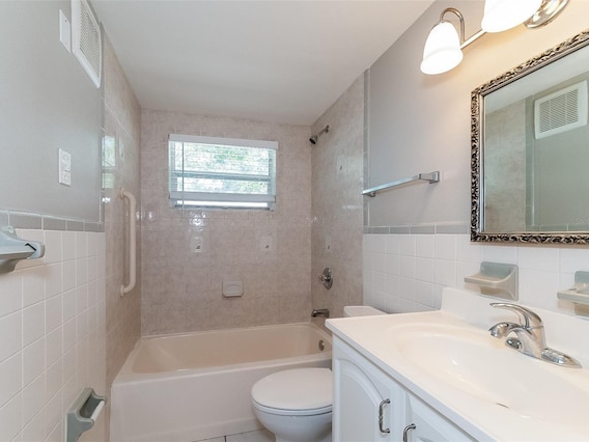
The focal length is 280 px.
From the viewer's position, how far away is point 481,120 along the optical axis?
3.50 ft

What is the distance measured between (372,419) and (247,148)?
2.21m

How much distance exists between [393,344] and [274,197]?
74.2 inches

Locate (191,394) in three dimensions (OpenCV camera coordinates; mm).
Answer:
(-615, 1028, 1608)

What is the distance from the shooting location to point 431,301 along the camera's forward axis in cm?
128

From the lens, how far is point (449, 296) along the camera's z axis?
1.16m

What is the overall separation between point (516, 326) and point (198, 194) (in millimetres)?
2190

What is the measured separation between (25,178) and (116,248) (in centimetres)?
89

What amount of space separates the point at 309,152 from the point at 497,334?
2191mm

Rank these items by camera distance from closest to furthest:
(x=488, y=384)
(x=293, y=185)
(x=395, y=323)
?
1. (x=488, y=384)
2. (x=395, y=323)
3. (x=293, y=185)

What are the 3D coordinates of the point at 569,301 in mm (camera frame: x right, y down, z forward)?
(738, 216, 784)

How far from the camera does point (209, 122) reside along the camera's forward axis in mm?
2423

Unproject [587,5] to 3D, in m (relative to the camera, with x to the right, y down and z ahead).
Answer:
(0.78, -0.58, 0.79)

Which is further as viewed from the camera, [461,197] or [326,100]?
[326,100]

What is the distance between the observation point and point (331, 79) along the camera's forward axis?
1.89 metres

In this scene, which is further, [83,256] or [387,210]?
[387,210]

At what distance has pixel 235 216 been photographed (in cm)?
249

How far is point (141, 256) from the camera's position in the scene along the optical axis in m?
2.21

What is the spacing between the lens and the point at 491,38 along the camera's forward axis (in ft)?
3.44

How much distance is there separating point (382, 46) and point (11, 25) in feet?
5.18

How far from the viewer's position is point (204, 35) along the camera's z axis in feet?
4.67

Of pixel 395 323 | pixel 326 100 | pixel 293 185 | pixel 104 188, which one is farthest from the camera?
pixel 293 185

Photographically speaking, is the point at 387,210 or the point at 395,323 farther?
the point at 387,210
